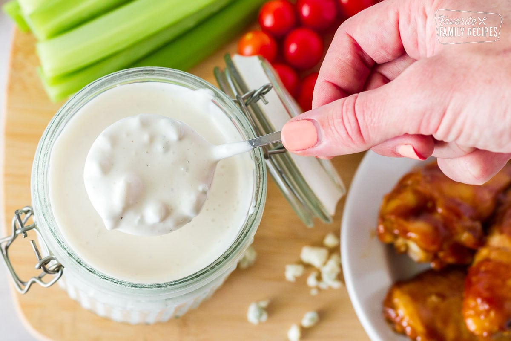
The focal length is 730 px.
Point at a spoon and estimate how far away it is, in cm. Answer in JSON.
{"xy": [153, 173], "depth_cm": 27.5}
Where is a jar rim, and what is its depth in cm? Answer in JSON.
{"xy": [92, 93], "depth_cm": 30.0}
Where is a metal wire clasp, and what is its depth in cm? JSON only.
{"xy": [253, 99], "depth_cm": 31.9}
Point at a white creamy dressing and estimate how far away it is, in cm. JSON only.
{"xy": [148, 249], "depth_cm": 29.3}
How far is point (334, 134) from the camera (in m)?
0.281
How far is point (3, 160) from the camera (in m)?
0.368
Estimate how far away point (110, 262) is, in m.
0.290
